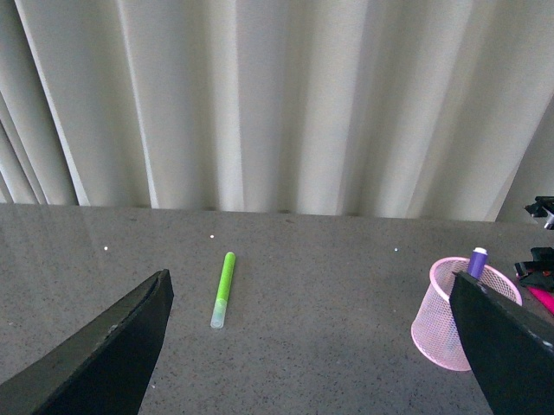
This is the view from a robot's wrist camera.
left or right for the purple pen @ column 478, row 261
Pretty sure it's right.
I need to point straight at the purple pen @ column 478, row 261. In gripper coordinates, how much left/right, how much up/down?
It's 21.9 cm right and 17.3 cm down.
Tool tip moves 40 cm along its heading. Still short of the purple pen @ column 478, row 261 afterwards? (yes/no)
no
